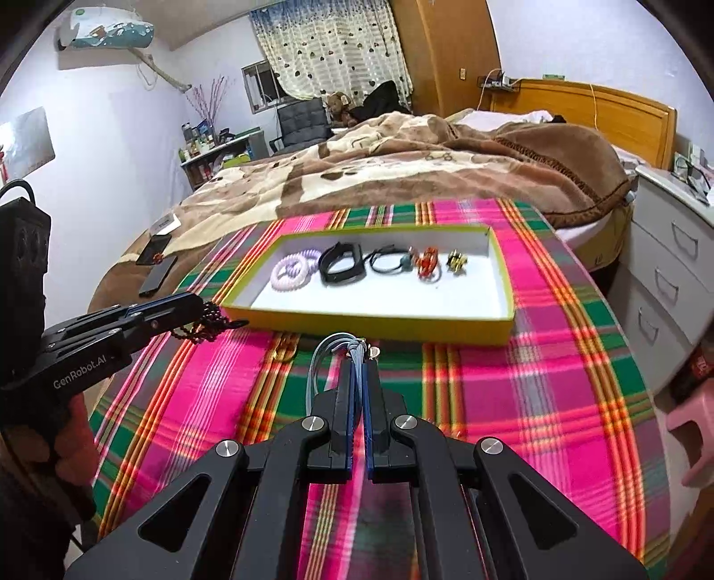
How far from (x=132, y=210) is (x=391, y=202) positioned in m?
1.869

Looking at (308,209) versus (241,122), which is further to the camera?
(241,122)

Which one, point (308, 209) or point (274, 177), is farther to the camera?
point (274, 177)

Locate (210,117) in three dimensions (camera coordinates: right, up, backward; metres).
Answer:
(-1.445, 1.814, -2.012)

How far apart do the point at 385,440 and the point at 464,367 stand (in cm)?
14.7

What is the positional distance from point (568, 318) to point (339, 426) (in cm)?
24.3

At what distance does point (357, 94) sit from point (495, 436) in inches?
109.75

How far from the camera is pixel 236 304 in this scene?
0.291m

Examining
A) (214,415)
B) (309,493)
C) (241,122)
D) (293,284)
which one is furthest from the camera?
(241,122)

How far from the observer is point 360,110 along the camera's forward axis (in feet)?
6.545

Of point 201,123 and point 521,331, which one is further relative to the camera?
point 201,123

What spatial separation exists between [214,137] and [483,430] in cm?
291.4

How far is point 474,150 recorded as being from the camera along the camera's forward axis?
2.891ft

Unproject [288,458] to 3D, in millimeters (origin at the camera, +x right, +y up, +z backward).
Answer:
(-17, -42, -62)

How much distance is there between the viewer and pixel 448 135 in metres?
1.095

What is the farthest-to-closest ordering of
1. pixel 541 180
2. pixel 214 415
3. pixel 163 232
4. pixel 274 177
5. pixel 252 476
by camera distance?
pixel 274 177 > pixel 163 232 > pixel 541 180 > pixel 214 415 > pixel 252 476

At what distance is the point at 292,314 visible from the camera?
0.791 feet

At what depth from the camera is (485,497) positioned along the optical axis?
0.051 meters

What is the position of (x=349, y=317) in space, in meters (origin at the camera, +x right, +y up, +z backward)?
(-0.005, -0.015, -0.224)

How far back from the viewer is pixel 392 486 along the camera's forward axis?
14.3 cm

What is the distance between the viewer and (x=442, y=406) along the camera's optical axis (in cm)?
17.9

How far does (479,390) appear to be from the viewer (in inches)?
7.12

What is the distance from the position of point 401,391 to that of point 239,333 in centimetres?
18.5
